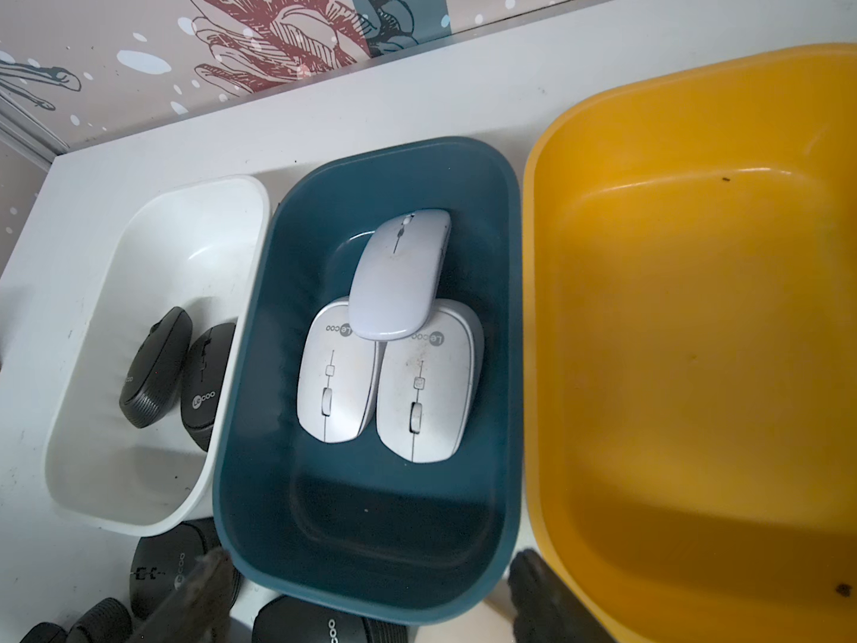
What distance is the white mouse at 432,364 from the robot's fingertips?
Answer:
Approximately 15.1 cm.
What distance is the blue bin at 376,535 from the robot's fingertips?
Answer:
Approximately 16.1 cm.
What distance is the yellow bin at 737,191 from the robot's fingertips?
Answer:
Approximately 28.7 cm.
